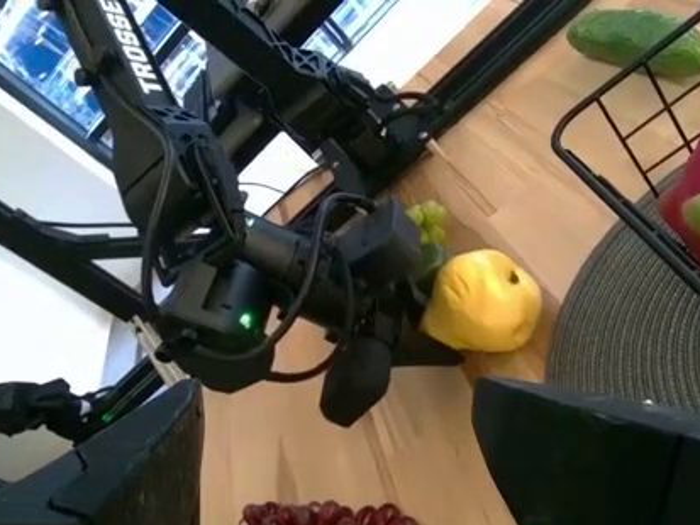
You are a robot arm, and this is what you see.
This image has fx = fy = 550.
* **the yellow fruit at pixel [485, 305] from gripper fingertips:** 11.4 in
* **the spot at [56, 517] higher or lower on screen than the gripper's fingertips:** lower
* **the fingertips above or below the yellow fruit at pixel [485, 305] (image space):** below
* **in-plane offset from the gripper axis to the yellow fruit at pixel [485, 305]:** 4.8 in right, 2.9 in down
